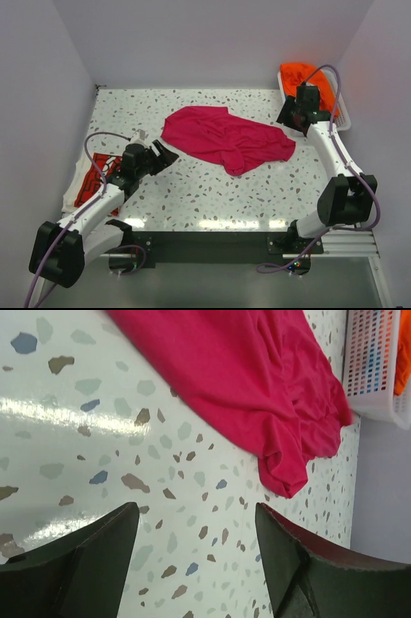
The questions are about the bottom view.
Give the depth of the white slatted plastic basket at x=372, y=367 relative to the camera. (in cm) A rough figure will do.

Roughly 51 cm.

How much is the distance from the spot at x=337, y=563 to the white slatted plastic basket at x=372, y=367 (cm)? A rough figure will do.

Straight line: 58 cm.

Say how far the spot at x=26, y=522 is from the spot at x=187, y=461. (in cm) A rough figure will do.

roughly 15 cm

